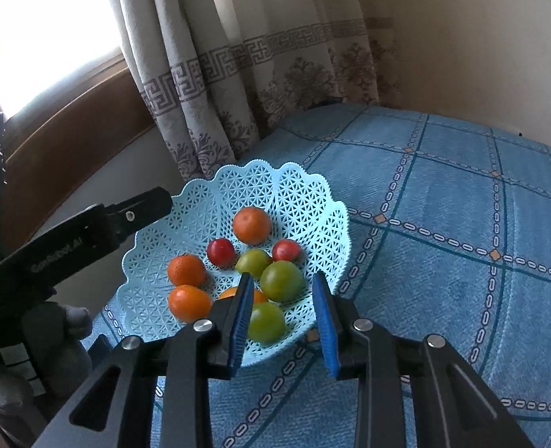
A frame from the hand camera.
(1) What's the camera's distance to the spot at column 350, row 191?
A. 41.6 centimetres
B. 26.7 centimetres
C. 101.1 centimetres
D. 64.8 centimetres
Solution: B
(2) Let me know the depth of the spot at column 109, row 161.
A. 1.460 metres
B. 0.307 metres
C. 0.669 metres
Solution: B
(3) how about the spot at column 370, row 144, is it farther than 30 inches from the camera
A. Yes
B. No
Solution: B
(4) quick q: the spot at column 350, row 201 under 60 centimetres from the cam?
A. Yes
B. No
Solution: A
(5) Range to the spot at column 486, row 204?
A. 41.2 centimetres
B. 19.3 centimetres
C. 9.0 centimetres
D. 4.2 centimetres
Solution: B
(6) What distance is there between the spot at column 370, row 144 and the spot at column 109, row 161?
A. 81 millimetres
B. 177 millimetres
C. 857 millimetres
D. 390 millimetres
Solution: D
